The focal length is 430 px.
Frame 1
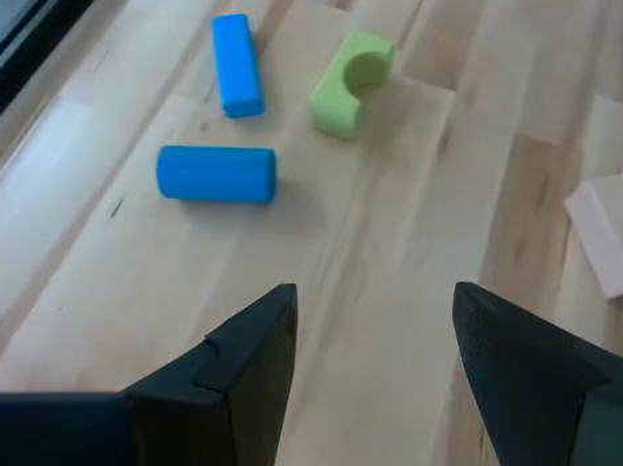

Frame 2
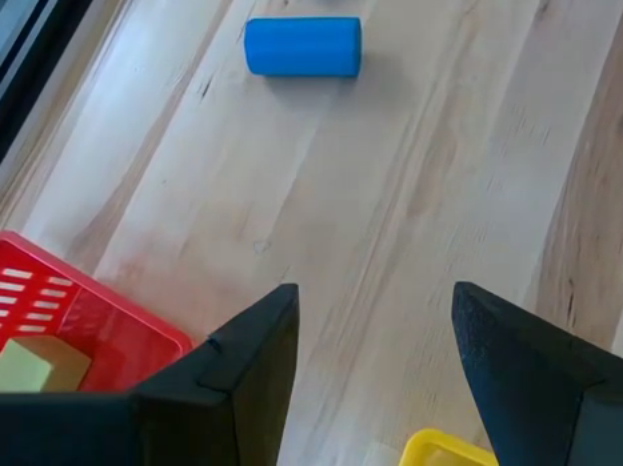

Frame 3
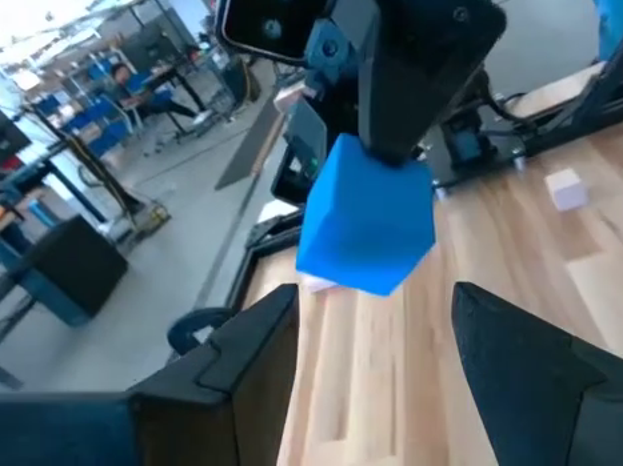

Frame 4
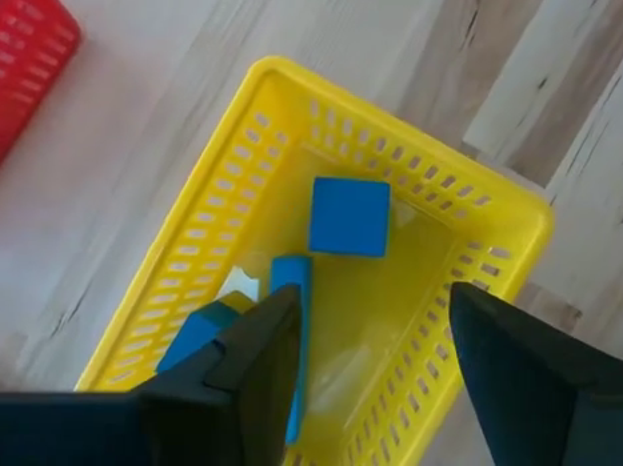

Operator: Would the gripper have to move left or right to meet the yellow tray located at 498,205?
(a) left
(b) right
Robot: (b)
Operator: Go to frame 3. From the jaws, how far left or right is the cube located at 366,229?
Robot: 0.4 cm left
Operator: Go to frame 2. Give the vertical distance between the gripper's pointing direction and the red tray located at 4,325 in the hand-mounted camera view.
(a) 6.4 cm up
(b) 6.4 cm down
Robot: (b)
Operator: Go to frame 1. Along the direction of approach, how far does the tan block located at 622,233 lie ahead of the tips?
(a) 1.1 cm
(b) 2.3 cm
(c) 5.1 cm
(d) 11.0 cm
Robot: (d)
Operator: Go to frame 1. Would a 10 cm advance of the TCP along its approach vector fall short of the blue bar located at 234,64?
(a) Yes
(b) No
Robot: (a)
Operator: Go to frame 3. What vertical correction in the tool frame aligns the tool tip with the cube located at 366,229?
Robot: 2.0 cm up
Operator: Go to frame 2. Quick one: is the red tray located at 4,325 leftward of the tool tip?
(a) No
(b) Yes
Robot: (b)
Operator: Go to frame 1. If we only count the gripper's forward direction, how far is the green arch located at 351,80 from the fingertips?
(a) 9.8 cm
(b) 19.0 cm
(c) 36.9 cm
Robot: (b)
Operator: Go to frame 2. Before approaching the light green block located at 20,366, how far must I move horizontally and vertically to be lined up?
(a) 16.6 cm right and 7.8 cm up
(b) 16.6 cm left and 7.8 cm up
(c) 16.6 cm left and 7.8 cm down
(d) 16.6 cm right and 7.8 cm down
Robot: (c)
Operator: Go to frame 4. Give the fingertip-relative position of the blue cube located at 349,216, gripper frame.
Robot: 0.7 cm left, 0.3 cm up and 6.5 cm forward
